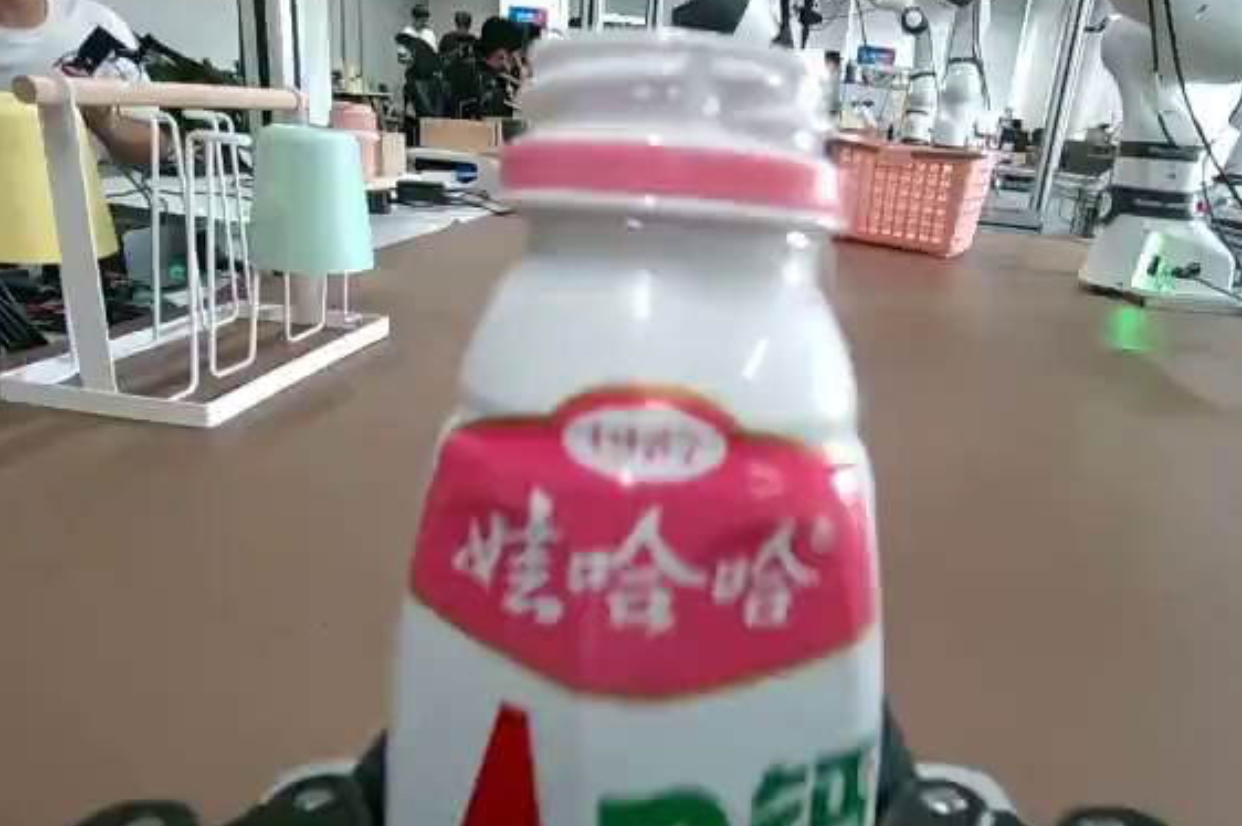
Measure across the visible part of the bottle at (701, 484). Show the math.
True size ≈ 4.4 cm
Opposite edges: (427, 484), (874, 484)
Size in pixels = 874 - 427 = 447 px
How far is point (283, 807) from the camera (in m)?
0.10
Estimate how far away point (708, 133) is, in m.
0.09
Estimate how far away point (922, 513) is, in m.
0.46
